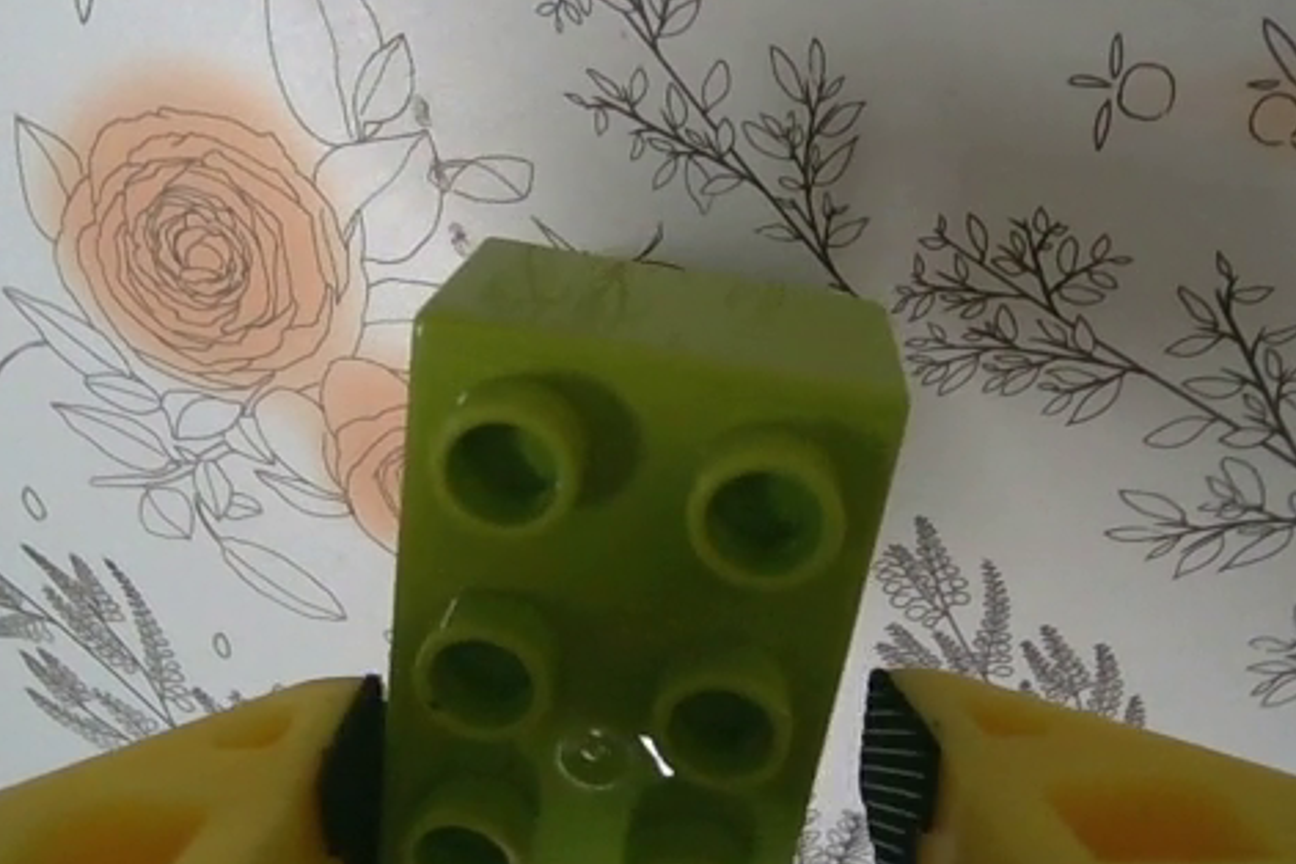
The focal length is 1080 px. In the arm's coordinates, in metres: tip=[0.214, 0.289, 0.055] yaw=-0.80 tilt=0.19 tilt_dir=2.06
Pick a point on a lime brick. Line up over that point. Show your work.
Lime brick: pixel (636, 623)
Where the gripper would land: (629, 725)
Gap right in the picture ≈ 0.002 m
Gap up in the picture ≈ 0.015 m
Picture right, in the arm's axes = (cos(yaw), sin(yaw)) = (cos(-0.80), sin(-0.80)) = (0.697, -0.717)
Picture up, in the arm's axes = (-sin(yaw), cos(yaw)) = (0.717, 0.697)
Move = gap right × picture right + gap up × picture up = 0.002 × (0.697, -0.717) + 0.015 × (0.717, 0.697) = (0.012, 0.009) m
New position = tip + move = (0.214, 0.289) + (0.012, 0.009) = (0.226, 0.298) m
Distance to move = √(0.012² + 0.009²) = 0.015 m
Lined up to begin with (within 0.02 m)? 0.015 < 0.02, so yes
